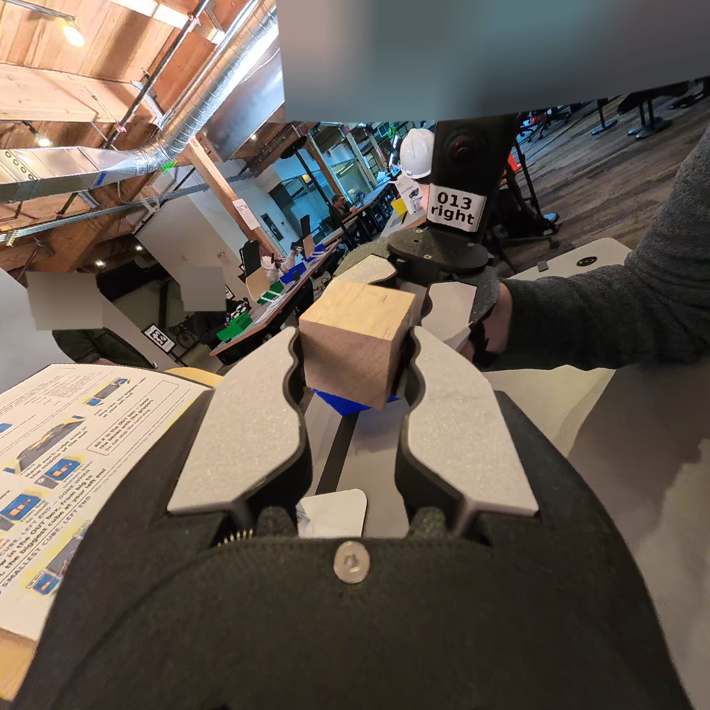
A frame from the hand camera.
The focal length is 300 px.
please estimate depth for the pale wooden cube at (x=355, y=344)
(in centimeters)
11.3 centimeters
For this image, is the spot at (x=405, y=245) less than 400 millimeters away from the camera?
yep
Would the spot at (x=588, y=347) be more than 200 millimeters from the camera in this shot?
yep
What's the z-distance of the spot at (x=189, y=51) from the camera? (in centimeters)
325.3 centimeters
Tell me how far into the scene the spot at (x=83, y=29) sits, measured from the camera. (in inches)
103.4 inches
